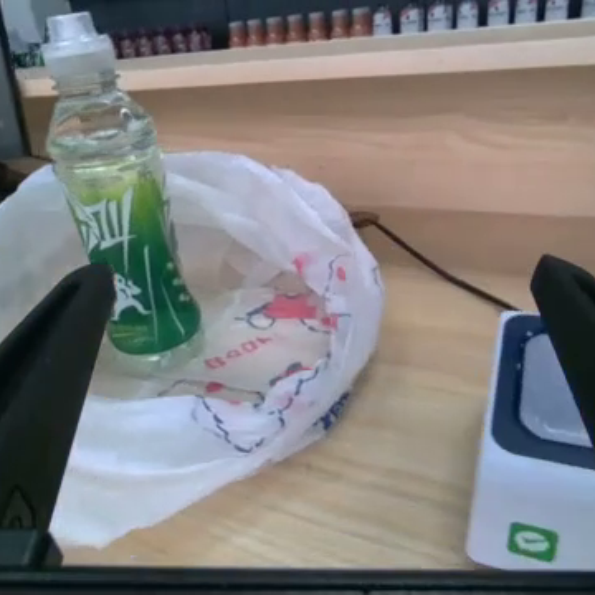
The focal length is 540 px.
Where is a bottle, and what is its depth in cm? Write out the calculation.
Pixel: (103, 149)
Opposite edges: (70, 205), (165, 174)
Size in pixels = sqrt((165 - 70)**2 + (205 - 174)**2) = 100 px
Actual size ~ 6.3 cm
Depth = focal length * actual size / size in pixels = 540 * 6.3 / 100 = 34.0 cm
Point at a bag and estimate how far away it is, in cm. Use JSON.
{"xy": [184, 428], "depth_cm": 30.8}
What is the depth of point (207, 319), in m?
0.46
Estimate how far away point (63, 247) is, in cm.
43.6
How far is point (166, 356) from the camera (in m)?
0.40
